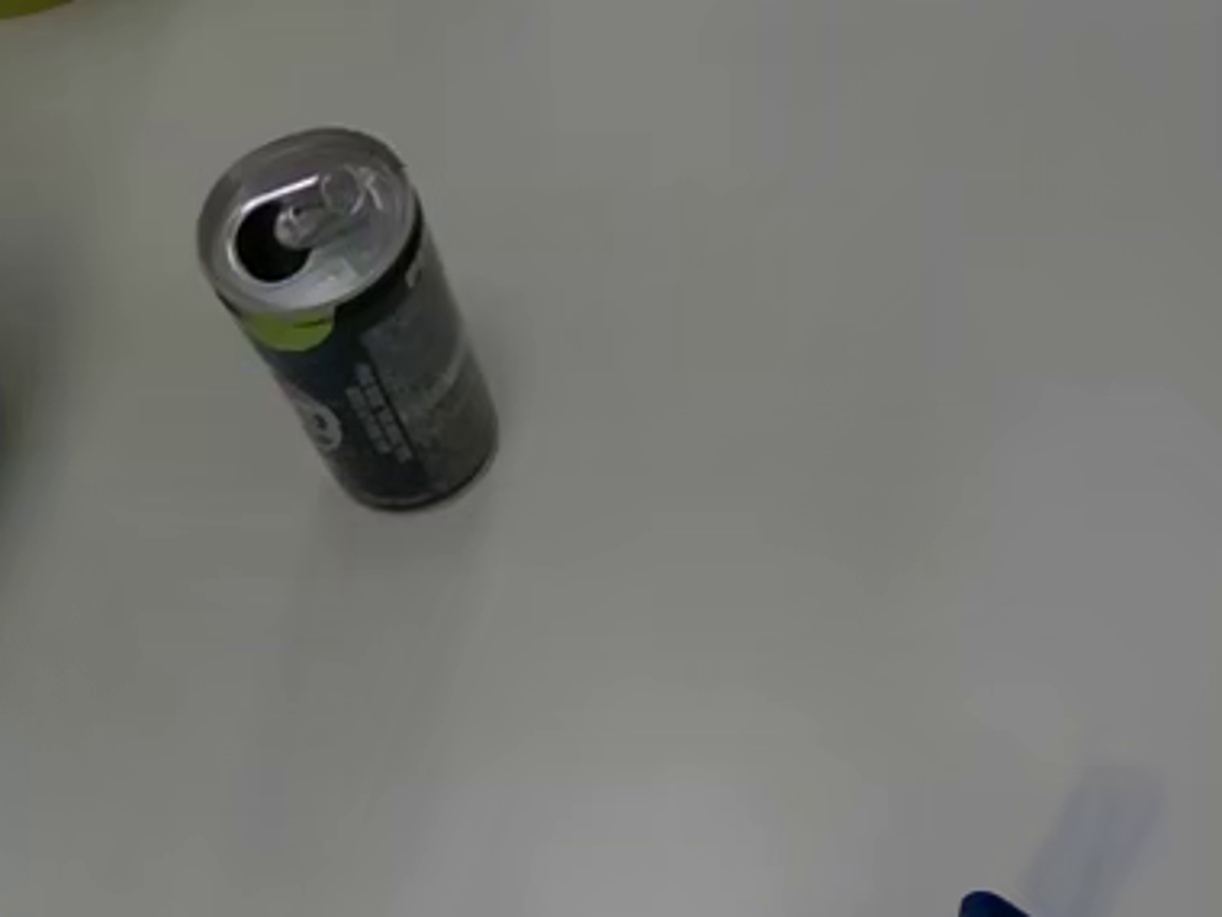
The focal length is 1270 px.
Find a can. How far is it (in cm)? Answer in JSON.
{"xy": [336, 268], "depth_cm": 28.4}
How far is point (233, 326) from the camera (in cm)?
41.2
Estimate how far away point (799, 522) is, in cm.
35.0
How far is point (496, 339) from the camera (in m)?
0.392
